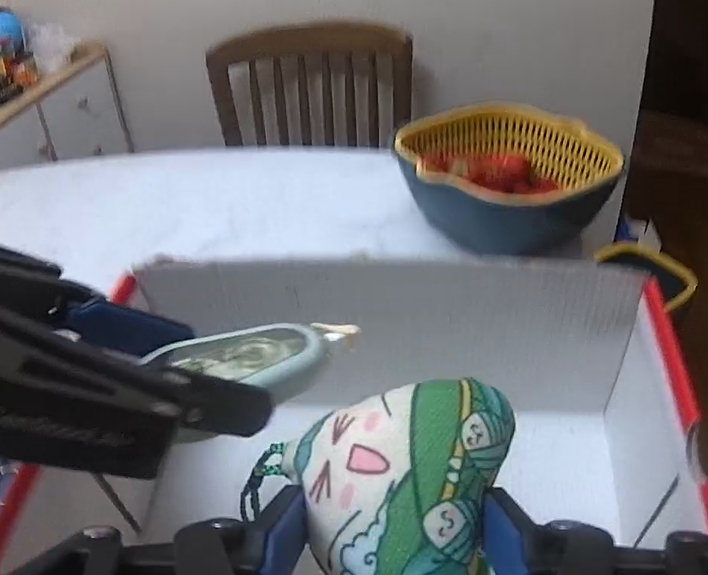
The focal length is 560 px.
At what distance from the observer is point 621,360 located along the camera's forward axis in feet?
0.969

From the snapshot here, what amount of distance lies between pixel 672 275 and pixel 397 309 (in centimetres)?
111.9

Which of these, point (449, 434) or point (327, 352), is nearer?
point (449, 434)

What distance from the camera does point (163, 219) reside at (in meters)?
0.569

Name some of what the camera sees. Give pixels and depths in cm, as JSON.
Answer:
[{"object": "box", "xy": [669, 335], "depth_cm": 23.0}, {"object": "dispenser", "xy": [251, 358], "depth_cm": 22.0}, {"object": "pouch", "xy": [411, 503], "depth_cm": 12.3}]

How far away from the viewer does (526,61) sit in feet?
3.838

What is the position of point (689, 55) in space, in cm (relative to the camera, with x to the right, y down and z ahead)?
(164.3, -124.1, 233.8)

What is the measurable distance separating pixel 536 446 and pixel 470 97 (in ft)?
3.588

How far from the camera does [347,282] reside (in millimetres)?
296

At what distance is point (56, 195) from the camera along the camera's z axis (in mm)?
662

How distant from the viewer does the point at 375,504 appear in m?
0.124

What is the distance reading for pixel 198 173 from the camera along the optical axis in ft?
2.116

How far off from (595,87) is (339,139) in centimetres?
60.8

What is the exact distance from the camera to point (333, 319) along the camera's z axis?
1.020 feet

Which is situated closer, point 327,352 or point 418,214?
point 327,352

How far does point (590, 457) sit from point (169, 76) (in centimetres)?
135.6

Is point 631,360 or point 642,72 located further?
point 642,72

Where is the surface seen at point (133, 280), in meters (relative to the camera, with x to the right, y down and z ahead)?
(-0.124, -0.007, 0.303)
